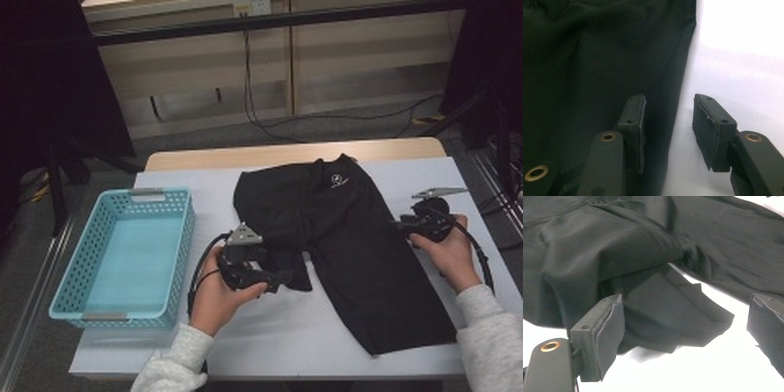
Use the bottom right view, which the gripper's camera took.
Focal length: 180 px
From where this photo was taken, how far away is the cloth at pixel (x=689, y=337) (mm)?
Close to 152mm.
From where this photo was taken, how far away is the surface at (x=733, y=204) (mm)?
Close to 284mm.
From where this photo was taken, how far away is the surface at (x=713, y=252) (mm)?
Close to 214mm.
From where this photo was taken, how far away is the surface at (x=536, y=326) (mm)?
Close to 142mm.
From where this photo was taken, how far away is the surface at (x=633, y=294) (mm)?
Close to 157mm.
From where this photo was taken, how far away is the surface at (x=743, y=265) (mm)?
Close to 210mm.
